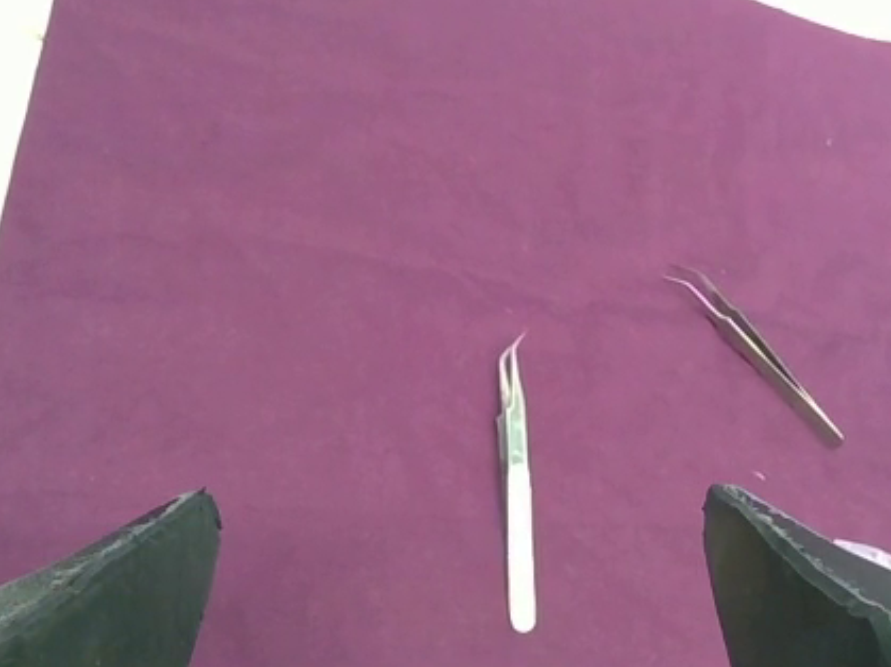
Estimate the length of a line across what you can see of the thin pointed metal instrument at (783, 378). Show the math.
Physical size ≈ 11.7 cm
Edges: (675, 266), (844, 441)
Size in pixels = √((844 - 675)² + (441 - 266)²) = 243 px
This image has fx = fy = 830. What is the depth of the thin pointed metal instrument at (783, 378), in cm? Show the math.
Depth = focal length × physical size / size in pixels = 830 × 11.7 / 243 = 40.0 cm
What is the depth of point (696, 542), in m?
0.336
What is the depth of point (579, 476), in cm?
32.8
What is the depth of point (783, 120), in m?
0.533
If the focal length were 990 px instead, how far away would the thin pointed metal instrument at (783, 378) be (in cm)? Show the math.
Depth = focal length × physical size / size in pixels = 990 × 11.7 / 243 = 47.7 cm
